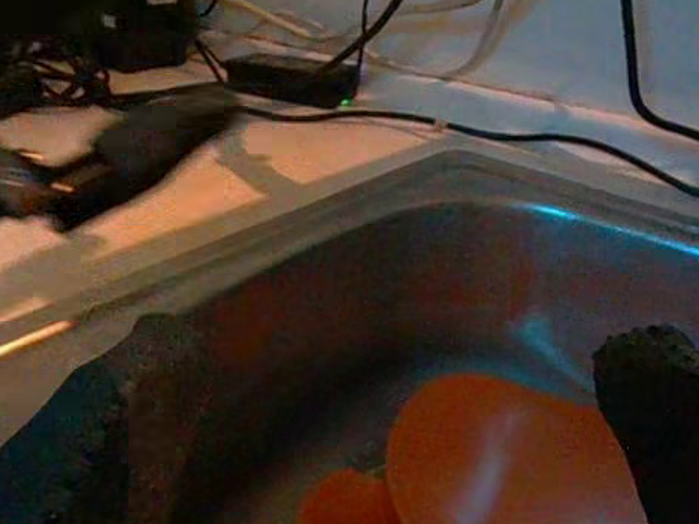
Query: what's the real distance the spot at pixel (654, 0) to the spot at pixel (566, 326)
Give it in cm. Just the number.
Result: 23.0
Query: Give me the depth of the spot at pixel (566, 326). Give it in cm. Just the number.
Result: 42.3
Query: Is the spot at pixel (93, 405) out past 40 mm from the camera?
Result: yes
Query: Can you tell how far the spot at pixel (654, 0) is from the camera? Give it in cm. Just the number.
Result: 40.8
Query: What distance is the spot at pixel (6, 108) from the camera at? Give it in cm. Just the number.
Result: 55.9
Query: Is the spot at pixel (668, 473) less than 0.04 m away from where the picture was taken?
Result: no
